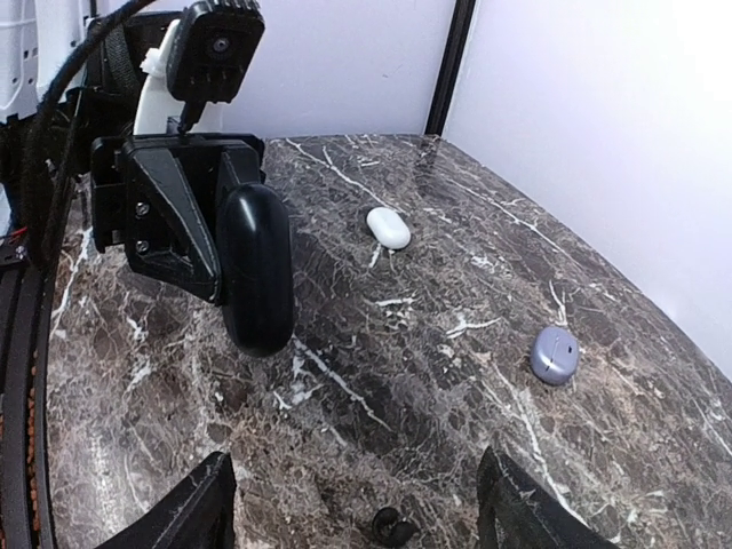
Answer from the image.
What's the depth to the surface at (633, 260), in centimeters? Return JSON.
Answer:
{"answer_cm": 51.1}
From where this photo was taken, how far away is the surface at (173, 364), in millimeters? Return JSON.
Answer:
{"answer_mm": 275}
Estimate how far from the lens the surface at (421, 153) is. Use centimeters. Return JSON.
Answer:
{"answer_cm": 70.4}
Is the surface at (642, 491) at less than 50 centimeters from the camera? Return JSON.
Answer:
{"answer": true}
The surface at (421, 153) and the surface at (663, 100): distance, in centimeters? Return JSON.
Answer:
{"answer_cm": 44.0}
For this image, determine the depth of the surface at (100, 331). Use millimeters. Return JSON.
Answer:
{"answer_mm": 281}
